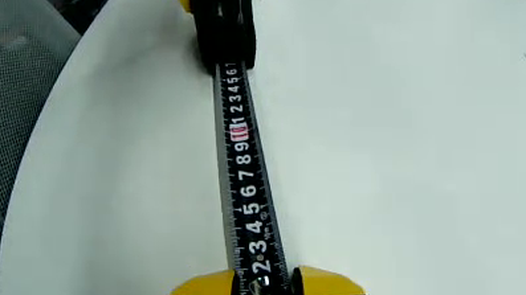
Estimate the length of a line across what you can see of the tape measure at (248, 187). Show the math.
Real span ≈ 2.4 cm
Opposite edges: (222, 192), (268, 184)
Span in the image = √((268 − 222)² + (192 − 184)²) = 47 px
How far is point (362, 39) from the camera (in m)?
0.24
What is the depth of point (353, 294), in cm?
8.1
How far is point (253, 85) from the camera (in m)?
0.21
